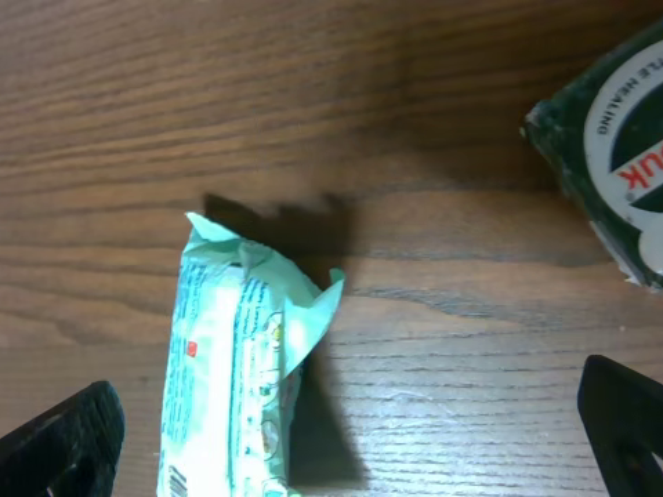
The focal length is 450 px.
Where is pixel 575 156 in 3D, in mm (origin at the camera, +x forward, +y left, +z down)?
(123, -68, -26)

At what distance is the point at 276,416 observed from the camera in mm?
145

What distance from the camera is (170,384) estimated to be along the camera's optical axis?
0.547 ft

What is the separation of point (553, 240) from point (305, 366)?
0.340 ft

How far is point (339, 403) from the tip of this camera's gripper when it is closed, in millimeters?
87

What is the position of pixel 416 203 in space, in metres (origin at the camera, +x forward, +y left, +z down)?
(0.163, -0.031, -0.016)

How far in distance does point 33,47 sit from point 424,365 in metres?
0.228

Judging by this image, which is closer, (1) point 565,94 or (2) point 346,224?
(1) point 565,94

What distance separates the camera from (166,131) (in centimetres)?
19.2

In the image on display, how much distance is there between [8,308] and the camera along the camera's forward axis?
0.228m

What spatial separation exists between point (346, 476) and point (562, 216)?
12.9 centimetres

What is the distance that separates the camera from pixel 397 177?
0.539ft

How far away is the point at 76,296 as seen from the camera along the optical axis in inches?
8.43

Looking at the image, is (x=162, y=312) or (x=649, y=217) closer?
(x=649, y=217)

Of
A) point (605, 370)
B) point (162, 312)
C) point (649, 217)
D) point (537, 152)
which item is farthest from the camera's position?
point (162, 312)

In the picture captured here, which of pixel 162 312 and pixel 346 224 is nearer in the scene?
pixel 346 224

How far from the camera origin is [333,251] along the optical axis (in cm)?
17.4

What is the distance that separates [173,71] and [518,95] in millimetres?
138

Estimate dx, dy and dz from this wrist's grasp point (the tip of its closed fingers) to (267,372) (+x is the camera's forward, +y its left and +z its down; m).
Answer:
(0.044, 0.021, 0.004)

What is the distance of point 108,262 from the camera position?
0.207 metres

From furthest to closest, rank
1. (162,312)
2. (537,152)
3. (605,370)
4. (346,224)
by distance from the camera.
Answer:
(162,312)
(346,224)
(537,152)
(605,370)

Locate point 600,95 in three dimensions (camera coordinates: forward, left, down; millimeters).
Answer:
(122, -74, -42)

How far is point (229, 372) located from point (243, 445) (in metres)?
0.024

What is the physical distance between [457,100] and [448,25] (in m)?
0.026

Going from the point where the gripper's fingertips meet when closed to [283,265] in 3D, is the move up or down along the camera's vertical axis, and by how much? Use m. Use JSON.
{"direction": "up", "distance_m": 0.029}

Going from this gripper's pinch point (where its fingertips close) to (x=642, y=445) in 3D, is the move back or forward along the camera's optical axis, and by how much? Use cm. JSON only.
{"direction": "back", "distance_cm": 2.0}

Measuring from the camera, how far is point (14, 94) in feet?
0.711
